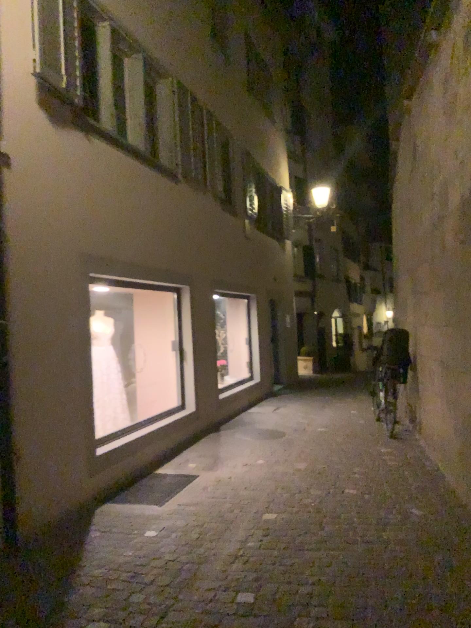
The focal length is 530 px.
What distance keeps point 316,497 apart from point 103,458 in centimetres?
201

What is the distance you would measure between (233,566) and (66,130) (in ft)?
12.5

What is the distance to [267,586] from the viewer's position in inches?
119

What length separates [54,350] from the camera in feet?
14.4

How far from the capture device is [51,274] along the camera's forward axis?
14.4 ft

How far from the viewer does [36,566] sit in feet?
11.1

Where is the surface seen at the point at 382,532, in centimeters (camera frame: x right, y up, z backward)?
(100, -152, -356)

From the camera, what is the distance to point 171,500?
451 centimetres

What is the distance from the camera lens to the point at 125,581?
3180 mm

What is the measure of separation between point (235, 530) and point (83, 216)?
9.83 feet

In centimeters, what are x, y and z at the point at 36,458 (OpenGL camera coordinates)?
(-153, -117, -407)

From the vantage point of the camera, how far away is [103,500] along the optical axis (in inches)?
182

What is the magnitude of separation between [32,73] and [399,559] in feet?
14.3

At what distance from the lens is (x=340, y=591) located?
2883mm

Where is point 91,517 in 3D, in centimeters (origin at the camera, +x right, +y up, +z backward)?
(-114, -168, -419)

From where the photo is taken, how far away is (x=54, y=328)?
14.4 ft
